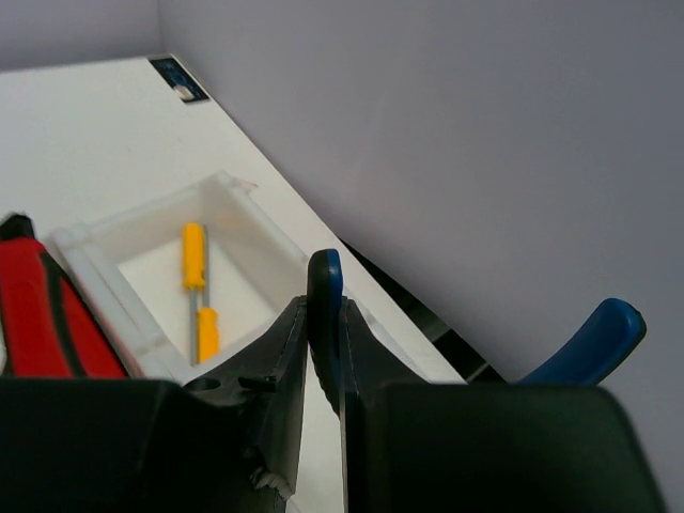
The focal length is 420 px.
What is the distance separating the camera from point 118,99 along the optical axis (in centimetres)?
47.9

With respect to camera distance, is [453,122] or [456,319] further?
[456,319]

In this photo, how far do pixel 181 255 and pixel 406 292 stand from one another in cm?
21.7

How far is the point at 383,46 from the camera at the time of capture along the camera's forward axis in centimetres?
31.8

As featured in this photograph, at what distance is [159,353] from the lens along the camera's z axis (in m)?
0.235

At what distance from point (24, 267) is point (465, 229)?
0.990 ft

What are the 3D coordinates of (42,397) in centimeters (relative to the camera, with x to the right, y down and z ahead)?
(-2.4, 1.1, 3.3)

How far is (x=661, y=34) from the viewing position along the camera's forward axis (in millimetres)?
196

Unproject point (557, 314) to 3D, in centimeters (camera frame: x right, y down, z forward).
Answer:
(15.4, 3.7, 29.7)

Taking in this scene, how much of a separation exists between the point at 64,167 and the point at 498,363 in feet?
1.454

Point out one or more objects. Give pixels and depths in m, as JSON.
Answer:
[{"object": "screwdrivers", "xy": [195, 290], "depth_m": 0.343}]

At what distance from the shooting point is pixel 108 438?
0.101ft

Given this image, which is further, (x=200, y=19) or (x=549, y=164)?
(x=200, y=19)

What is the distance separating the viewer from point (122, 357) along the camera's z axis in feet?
0.854

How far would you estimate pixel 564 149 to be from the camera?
248mm

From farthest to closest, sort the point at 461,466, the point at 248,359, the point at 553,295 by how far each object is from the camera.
the point at 553,295 → the point at 248,359 → the point at 461,466

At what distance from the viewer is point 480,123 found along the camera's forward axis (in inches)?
11.11

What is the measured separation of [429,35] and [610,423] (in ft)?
1.007
